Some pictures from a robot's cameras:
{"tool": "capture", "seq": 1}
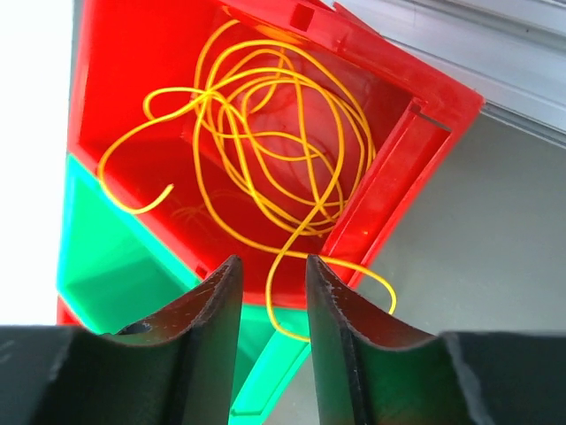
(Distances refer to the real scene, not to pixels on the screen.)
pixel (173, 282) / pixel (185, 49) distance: 19.0 cm.
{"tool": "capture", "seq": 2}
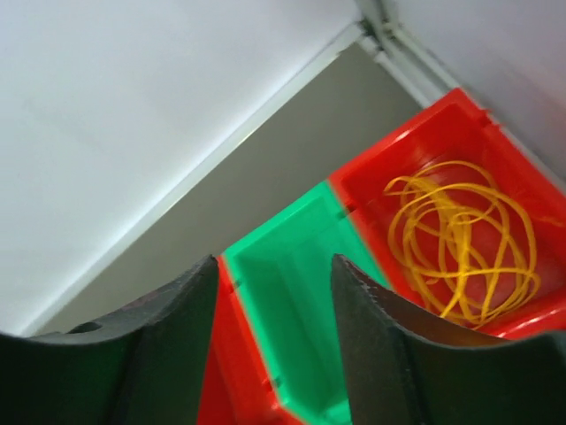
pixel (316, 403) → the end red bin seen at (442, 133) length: 24.8 cm.
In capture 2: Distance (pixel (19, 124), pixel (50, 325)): 39.9 cm.
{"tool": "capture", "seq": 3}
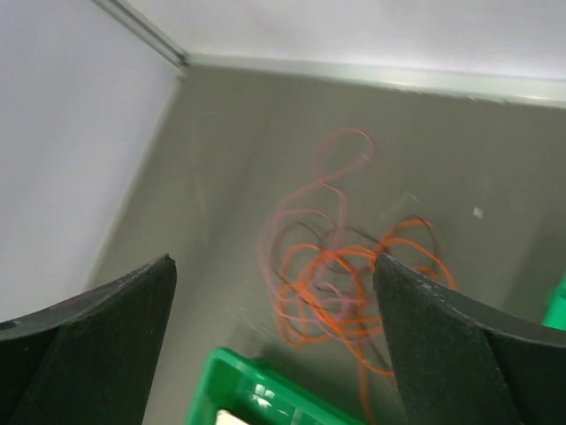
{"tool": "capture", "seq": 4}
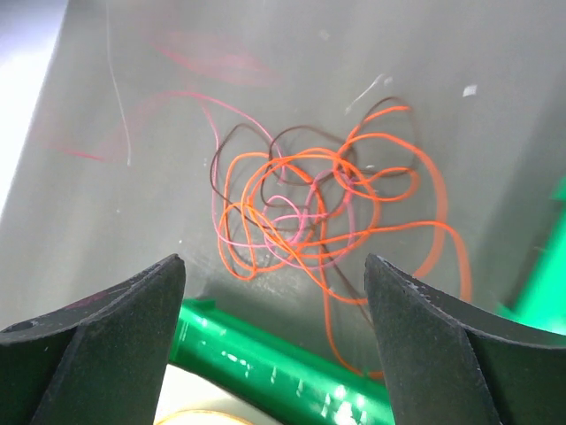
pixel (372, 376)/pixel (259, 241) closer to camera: Pixel (372, 376).
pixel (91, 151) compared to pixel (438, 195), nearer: Pixel (438, 195).
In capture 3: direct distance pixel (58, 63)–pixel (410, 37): 54.9 cm.
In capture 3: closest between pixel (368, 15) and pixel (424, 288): Pixel (424, 288).
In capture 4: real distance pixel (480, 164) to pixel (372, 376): 17.8 cm.
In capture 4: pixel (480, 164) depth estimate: 24.8 cm.
